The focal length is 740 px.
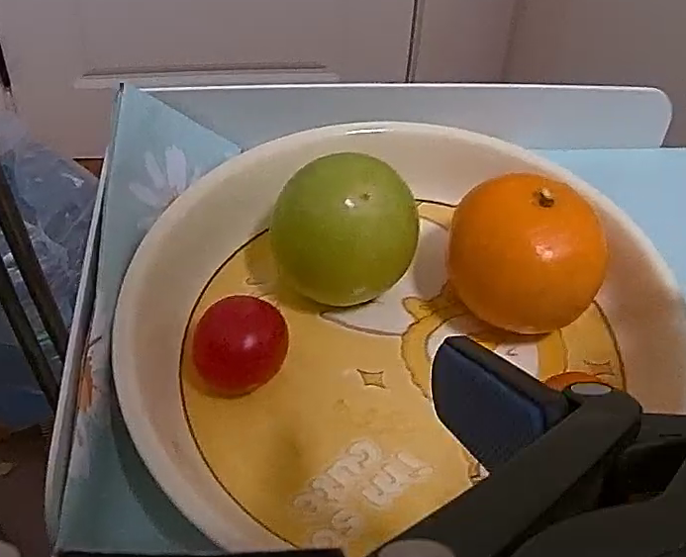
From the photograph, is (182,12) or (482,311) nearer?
(482,311)

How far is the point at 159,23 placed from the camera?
1184 millimetres

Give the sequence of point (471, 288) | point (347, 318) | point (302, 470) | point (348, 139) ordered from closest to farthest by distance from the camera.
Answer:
point (302, 470) → point (471, 288) → point (347, 318) → point (348, 139)

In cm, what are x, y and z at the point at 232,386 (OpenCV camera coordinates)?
(-3.5, 3.5, 23.5)

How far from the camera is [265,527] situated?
21.3 cm

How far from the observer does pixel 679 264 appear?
309 millimetres

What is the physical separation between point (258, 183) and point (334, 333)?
0.067 meters

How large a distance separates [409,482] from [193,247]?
0.373 feet

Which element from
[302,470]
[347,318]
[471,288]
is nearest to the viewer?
[302,470]

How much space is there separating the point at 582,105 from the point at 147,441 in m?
0.249

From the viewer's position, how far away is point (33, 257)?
0.526m

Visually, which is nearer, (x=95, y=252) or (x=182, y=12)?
(x=95, y=252)

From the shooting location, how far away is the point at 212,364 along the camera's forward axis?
0.231 m

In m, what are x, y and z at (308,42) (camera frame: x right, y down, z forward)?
(-0.055, -0.414, 1.253)

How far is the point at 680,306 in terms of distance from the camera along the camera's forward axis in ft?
0.817

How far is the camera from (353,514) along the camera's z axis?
0.221 meters

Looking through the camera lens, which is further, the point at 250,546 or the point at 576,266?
the point at 576,266

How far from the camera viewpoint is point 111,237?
24.3 cm

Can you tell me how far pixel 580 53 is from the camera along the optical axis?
1024 millimetres

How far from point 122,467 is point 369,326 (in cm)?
10.4

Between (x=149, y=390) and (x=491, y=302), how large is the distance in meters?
0.116

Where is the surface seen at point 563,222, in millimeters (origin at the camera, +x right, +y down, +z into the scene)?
(76, -17, 246)

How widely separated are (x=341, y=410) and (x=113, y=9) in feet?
3.610
